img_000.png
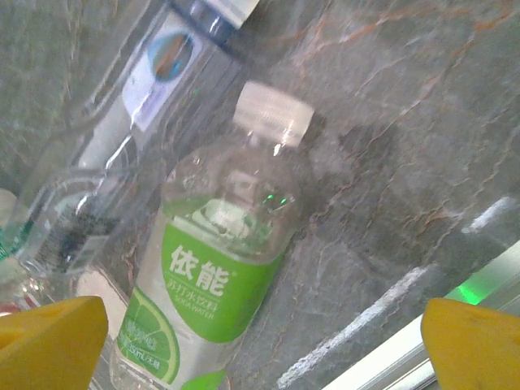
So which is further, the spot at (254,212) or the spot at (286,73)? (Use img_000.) The spot at (286,73), it's more distant.
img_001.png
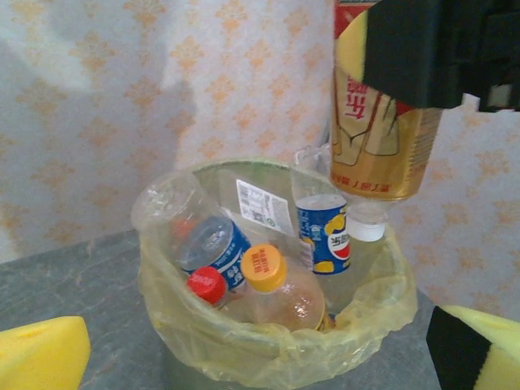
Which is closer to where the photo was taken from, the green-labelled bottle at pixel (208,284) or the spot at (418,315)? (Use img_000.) The closer one is the green-labelled bottle at pixel (208,284).
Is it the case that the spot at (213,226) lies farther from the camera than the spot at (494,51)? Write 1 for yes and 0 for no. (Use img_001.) 1
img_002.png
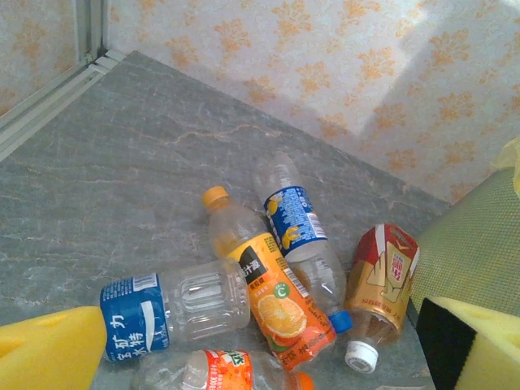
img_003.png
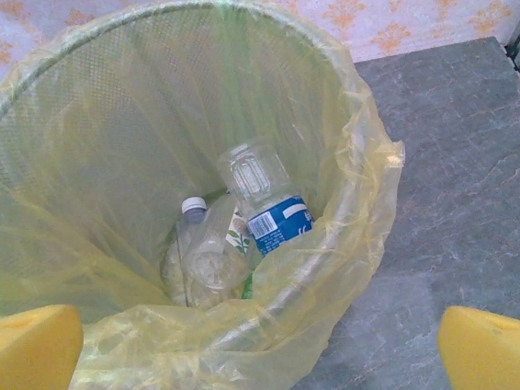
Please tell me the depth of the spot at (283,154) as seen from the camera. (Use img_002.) 42.8cm from the camera.
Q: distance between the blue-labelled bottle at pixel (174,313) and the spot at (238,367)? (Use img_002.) That's roughly 6.9cm.
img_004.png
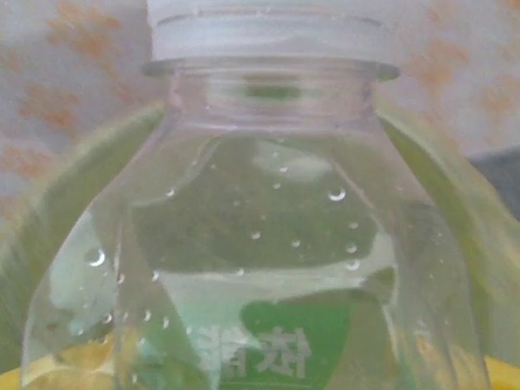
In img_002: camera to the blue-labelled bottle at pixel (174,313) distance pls Maybe 25.7cm.
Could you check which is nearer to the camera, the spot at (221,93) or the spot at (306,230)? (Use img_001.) The spot at (306,230), by the look of it.
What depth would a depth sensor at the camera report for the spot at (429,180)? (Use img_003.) It's 46.7cm away.
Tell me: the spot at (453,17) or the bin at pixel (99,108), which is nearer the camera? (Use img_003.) Closer: the bin at pixel (99,108)
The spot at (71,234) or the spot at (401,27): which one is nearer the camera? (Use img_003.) Should be the spot at (71,234).
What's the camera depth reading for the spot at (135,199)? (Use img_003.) 39.8cm, roughly.
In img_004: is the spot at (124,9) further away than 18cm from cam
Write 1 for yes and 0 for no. 1
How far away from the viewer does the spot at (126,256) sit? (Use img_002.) 33.3cm, roughly.
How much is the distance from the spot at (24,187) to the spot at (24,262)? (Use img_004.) 29.3cm or so.
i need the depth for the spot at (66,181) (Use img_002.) 35.6cm, roughly.
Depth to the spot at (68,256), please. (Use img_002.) It's roughly 31.1cm from the lens.
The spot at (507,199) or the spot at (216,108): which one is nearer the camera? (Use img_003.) The spot at (216,108) is closer to the camera.
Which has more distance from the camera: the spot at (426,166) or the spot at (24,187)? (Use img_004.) The spot at (24,187) is deeper.
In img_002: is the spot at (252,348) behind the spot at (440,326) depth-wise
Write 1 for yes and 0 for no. 1
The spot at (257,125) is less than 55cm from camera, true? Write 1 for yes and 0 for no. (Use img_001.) 0
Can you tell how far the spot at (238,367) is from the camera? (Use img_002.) Approximately 26.0cm.
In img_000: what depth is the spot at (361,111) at I'd estimate 15.5cm.
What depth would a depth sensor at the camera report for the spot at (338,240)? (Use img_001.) Close to 37.6cm.
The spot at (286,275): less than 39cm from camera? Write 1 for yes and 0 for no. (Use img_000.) 1
